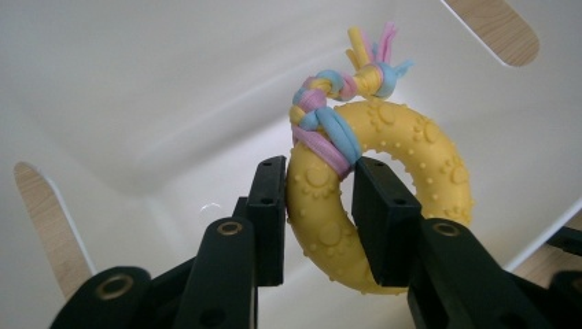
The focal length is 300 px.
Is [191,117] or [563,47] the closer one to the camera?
[563,47]

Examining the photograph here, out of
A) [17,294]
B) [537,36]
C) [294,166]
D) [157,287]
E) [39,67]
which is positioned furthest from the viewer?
[17,294]

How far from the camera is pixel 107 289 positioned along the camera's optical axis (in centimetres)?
5.7

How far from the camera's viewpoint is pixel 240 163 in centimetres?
24.2

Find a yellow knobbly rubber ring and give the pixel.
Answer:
(422, 147)

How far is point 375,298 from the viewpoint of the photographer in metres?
0.221

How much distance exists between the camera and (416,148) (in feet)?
0.330

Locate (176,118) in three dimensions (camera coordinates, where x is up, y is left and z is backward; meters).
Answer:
(0.035, 0.087, -0.226)

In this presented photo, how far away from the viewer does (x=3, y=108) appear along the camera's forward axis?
0.129 m

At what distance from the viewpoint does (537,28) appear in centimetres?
16.3

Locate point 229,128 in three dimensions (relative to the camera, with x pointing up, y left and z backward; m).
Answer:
(0.030, 0.050, -0.245)

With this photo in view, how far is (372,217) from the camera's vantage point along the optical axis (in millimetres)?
84

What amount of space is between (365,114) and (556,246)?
9.32 inches

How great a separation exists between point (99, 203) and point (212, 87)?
11.2cm

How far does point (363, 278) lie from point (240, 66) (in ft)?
0.618

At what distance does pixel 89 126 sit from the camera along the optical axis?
17.6 cm

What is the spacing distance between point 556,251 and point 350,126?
26.4 cm

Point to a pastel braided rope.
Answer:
[330,108]
